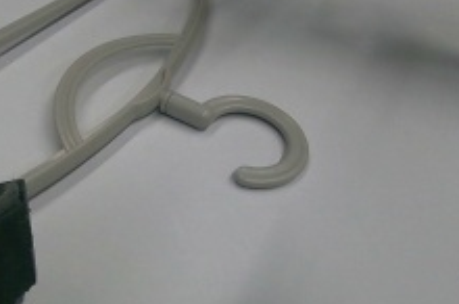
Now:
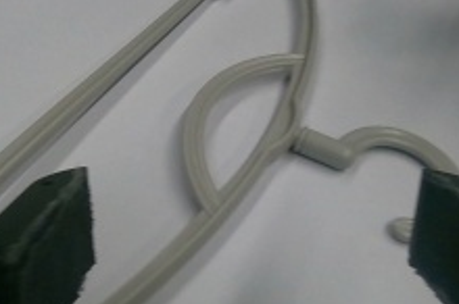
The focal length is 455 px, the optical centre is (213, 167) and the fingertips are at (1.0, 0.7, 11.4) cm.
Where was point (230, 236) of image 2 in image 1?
[87, 173]
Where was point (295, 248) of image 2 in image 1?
[145, 186]
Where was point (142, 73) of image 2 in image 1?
[35, 43]
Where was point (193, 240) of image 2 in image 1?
[50, 173]
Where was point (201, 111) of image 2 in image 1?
[82, 74]
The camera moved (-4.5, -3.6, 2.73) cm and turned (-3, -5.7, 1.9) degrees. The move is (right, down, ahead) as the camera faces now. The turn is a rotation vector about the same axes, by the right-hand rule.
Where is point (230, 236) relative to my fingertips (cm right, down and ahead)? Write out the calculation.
Same point in image 1: (87, 173)
Lens distortion: small
Corrected for the turn = (87, 173) rotated by (3, 5.7, -1.9) degrees = (134, 153)
Disparity in x = 134 − 230 = -96 px
Pixels from centre = 134 − 213 = -79 px
Depth = (focal length × move right − pixels from centre × move ahead) ÷ disparity = (455 × (-4.5) − (-79) × 2.73) ÷ (-96) = (-2047.5 − (-215.67)) ÷ (-96) = -1831.83 ÷ (-96) = 19.1 cm
Right of the camera = (x − centre x) × depth ÷ focal length = (230 − 213) × 19.1 ÷ 455 = 0.7 cm
Down from the camera = (y − centre y) × depth ÷ focal length = (236 − 167) × 19.1 ÷ 455 = 2.9 cm
Offset = (right, down, depth) − fingertips = (0.7, 2.9, 19.1) − (1.0, 0.7, 11.4) = (-0.3, 2.2, 7.7) cm
Between the fingers? no
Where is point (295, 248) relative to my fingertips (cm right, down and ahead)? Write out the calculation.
Same point in image 1: (145, 186)
Lens distortion: small
Corrected for the turn = (145, 186) rotated by (3, 5.7, -1.9) degrees = (191, 164)
Disparity in x = 191 − 295 = -104 px
Pixels from centre = 191 − 213 = -22 px
Depth = (focal length × move right − pixels from centre × move ahead) ÷ disparity = (455 × (-4.5) − (-22) × 2.73) ÷ (-104) = (-2047.5 − (-60.06)) ÷ (-104) = -1987.44 ÷ (-104) = 19.1 cm
Right of the camera = (x − centre x) × depth ÷ focal length = (295 − 213) × 19.1 ÷ 455 = 3.4 cm
Down from the camera = (y − centre y) × depth ÷ focal length = (248 − 167) × 19.1 ÷ 455 = 3.4 cm
Offset = (right, down, depth) − fingertips = (3.4, 3.4, 19.1) − (1.0, 0.7, 11.4) = (2.4, 2.7, 7.7) cm
Between the fingers? no
